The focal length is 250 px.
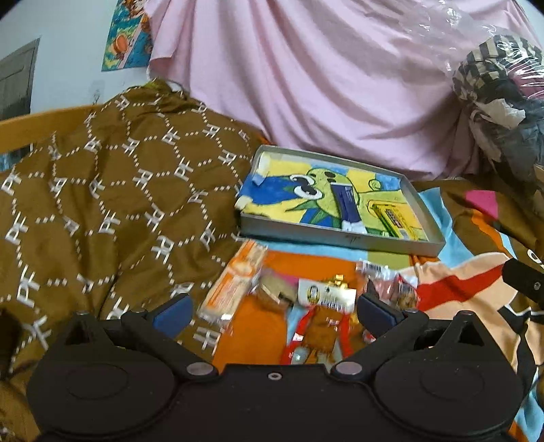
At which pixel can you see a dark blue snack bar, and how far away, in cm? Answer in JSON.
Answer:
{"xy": [347, 205], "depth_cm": 44.7}

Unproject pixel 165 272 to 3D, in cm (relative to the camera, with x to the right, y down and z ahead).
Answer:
(-12.7, 4.5, 27.5)

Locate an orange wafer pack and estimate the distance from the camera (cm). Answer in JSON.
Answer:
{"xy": [236, 282], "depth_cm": 28.0}

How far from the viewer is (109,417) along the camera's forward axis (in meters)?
0.03

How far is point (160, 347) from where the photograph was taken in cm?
6.8

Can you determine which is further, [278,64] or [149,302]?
[278,64]

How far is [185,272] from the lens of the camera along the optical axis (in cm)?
28.9

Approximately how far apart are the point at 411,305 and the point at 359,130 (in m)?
0.45

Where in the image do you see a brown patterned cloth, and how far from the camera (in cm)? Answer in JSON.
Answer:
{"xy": [102, 211], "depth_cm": 27.8}

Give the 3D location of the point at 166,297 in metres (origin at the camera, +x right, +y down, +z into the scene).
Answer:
(-0.114, 0.067, 0.244)

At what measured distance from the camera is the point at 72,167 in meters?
0.26

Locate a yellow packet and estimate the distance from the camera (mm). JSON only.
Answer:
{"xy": [391, 218], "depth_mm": 432}

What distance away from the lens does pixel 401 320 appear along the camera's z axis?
3.56 inches

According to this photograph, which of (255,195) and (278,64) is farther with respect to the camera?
(278,64)

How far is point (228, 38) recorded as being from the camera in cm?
47.5

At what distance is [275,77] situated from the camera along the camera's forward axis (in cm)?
53.7

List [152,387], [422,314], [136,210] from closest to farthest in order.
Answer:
1. [152,387]
2. [422,314]
3. [136,210]

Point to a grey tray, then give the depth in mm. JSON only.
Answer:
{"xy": [343, 237], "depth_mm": 367}

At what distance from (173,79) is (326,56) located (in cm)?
41.6

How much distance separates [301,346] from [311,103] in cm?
53.1

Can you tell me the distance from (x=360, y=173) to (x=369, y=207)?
0.12 m

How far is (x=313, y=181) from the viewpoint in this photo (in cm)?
51.5
